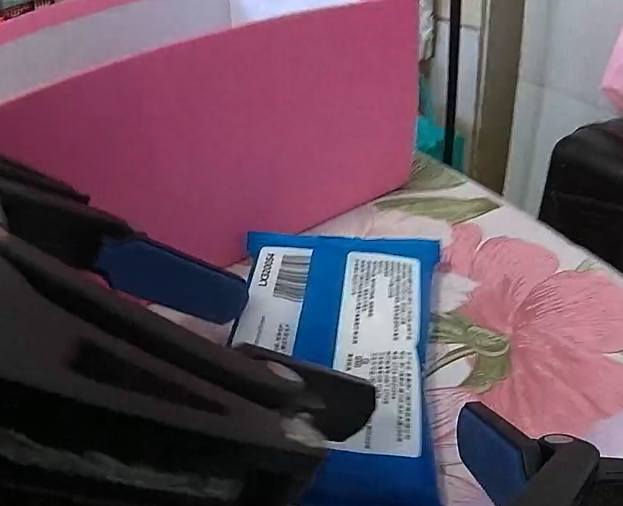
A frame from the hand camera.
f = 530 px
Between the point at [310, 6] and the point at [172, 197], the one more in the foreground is the point at [172, 197].
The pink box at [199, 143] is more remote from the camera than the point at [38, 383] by 0.15 metres.
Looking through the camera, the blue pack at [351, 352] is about 0.18 metres away.
